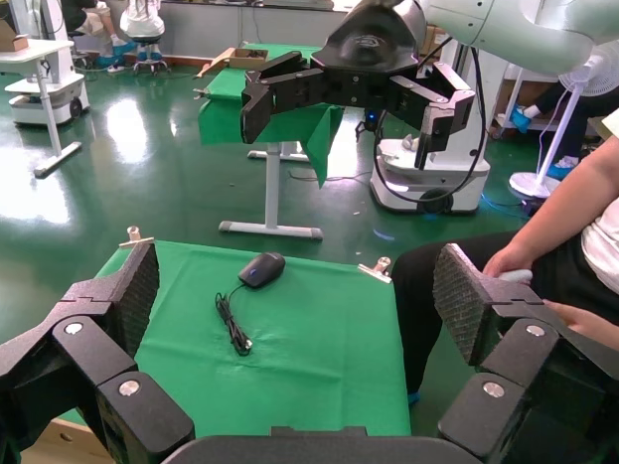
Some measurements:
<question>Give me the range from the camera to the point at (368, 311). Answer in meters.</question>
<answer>0.821 meters</answer>
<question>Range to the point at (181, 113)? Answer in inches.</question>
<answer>158.3 inches</answer>
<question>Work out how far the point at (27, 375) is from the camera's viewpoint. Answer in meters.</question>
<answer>0.091 meters</answer>
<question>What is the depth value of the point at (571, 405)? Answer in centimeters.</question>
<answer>10.4 centimeters</answer>
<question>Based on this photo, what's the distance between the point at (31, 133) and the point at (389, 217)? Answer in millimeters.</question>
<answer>3007 millimeters</answer>
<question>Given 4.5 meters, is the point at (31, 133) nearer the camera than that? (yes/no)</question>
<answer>yes</answer>
